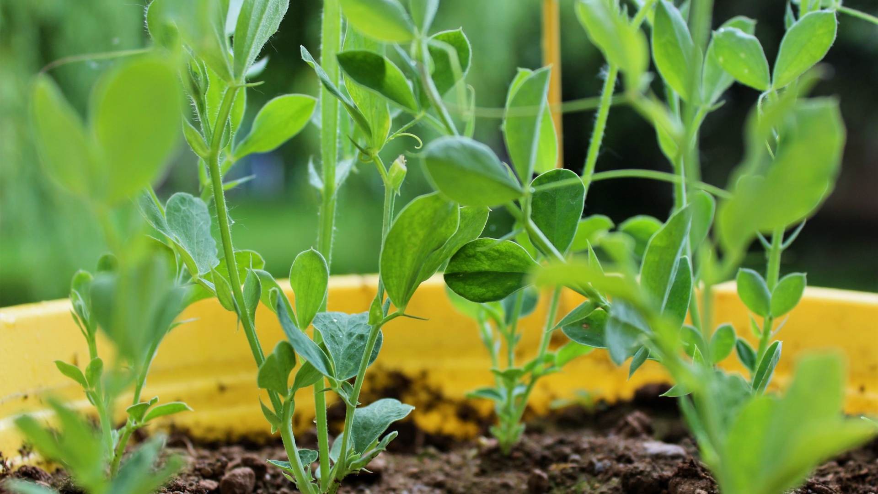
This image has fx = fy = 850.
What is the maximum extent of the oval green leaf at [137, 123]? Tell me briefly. Estimated 30 millimeters.
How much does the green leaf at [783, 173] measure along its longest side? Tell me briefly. 40 millimeters or so.
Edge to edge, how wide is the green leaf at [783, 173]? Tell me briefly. Looks like 20 millimeters.
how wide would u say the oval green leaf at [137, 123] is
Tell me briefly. Just about 18 millimeters.
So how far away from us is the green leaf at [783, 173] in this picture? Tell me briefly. 185 millimeters or so.
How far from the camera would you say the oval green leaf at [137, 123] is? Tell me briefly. It's roughly 180 millimeters from the lens.
